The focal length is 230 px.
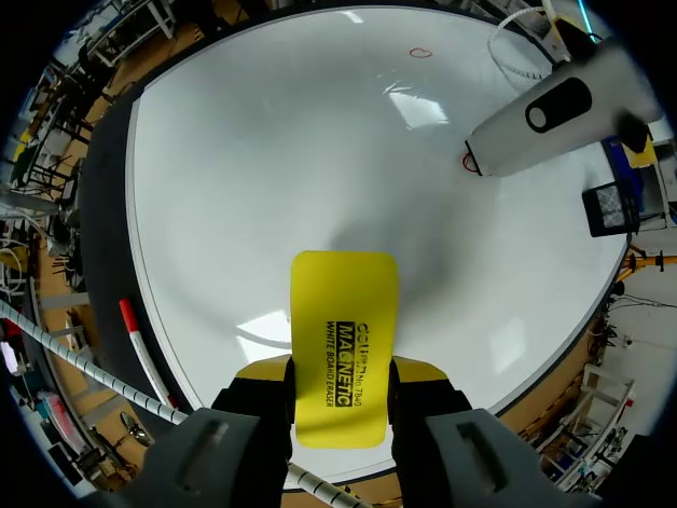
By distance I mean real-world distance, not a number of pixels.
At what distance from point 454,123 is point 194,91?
0.969 feet

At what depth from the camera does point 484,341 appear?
0.169m

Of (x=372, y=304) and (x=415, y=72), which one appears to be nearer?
(x=372, y=304)

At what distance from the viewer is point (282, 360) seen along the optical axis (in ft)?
0.290

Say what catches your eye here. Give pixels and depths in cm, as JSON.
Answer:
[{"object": "yellow eraser", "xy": [345, 319], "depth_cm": 9.1}]

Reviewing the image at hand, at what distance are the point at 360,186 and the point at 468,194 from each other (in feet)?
0.324

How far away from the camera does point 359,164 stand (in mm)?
175

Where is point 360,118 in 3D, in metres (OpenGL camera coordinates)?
(0.019, 0.122, -0.178)

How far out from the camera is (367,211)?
0.567 feet

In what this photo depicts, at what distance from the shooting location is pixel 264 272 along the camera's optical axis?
0.169 meters

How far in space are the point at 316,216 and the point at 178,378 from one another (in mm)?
212

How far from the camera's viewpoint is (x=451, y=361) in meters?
0.168

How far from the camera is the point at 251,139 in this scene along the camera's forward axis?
0.574 ft

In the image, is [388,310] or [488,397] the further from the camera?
[488,397]

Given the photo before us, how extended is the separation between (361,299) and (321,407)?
2.13 inches

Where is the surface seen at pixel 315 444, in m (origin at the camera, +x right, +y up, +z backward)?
(-0.012, -0.095, -0.084)

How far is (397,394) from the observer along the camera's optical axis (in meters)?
0.070
